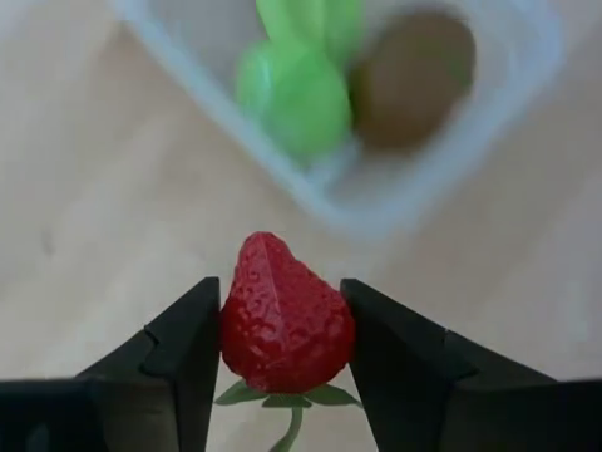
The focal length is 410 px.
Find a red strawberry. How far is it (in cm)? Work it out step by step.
Pixel: (286, 315)
Opposite edges: (232, 282), (333, 375)
Size in pixels = sqrt((333 - 232)^2 + (375 - 282)^2) = 137 px
Actual size: about 2.9 cm
Depth = focal length * actual size / size in pixels = 410 * 2.9 / 137 = 8.7 cm
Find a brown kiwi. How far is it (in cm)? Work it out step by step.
Pixel: (411, 77)
Opposite edges: (370, 47), (451, 111)
Size in pixels = sqrt((451 - 370)^2 + (111 - 47)^2) = 103 px
Actual size: about 4.2 cm
Depth = focal length * actual size / size in pixels = 410 * 4.2 / 103 = 16.7 cm
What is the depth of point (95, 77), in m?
0.216
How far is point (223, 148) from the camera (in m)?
0.208
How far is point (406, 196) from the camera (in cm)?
20.1
